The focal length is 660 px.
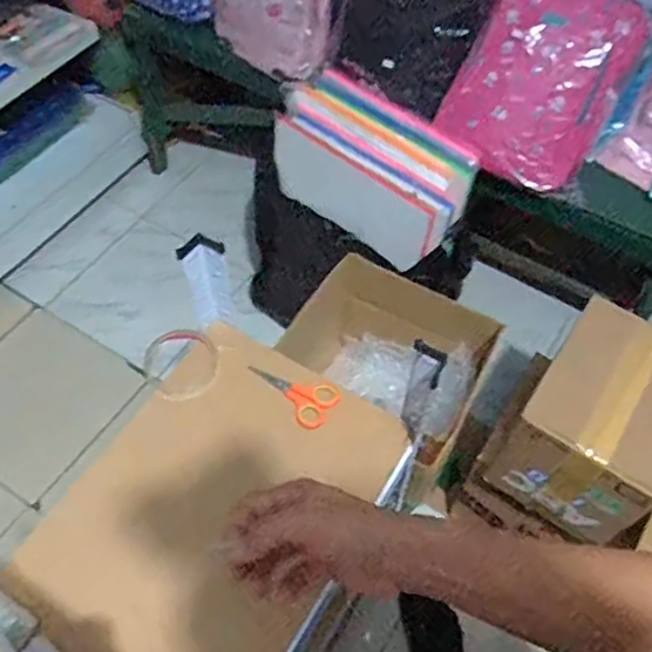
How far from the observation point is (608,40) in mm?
1102

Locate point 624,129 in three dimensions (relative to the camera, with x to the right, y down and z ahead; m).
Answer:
(0.570, -0.375, 1.264)

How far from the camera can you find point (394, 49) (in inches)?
49.70

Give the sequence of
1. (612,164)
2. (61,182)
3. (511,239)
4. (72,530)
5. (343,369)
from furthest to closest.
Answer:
(61,182) → (511,239) → (612,164) → (343,369) → (72,530)

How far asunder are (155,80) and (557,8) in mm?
1046

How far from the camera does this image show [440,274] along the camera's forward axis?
3.982 ft

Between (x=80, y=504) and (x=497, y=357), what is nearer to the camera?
(x=80, y=504)

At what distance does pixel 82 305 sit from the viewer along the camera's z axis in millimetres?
1753

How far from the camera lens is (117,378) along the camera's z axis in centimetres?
173.6

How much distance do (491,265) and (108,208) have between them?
1062 mm

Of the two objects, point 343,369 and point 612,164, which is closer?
point 343,369

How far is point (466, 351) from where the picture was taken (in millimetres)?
945

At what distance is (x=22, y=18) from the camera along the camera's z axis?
161.1cm

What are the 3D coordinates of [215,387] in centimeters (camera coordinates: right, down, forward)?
(-13.6, 7.5, 81.0)

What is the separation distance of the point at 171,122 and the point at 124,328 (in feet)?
1.91

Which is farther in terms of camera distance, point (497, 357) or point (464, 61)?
point (497, 357)

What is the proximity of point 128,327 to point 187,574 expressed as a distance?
116.2 cm

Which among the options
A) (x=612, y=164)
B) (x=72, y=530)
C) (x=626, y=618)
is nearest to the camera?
(x=626, y=618)

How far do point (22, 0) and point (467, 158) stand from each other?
3.844 feet

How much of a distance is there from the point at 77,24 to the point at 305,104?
0.72 metres

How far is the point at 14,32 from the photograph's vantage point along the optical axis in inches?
62.75

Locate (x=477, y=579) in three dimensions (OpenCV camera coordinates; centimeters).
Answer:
(10.2, 17.1, 44.5)

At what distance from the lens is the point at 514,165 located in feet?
4.04
